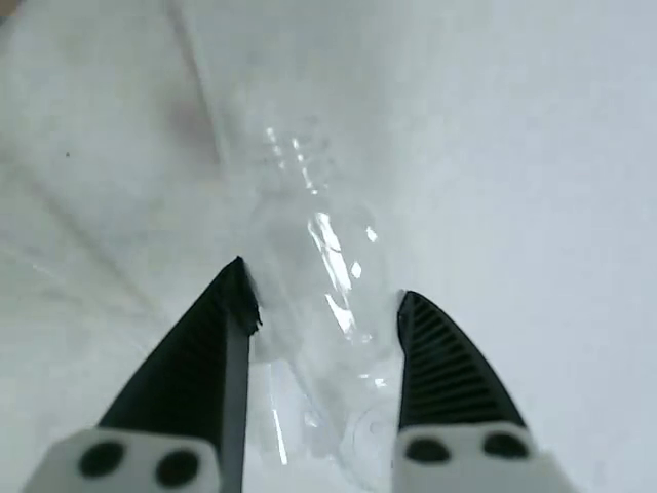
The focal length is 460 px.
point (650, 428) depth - 215 mm
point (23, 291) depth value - 150 mm
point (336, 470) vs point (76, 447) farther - point (336, 470)
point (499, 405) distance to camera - 89 mm
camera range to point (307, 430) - 187 mm
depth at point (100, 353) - 163 mm
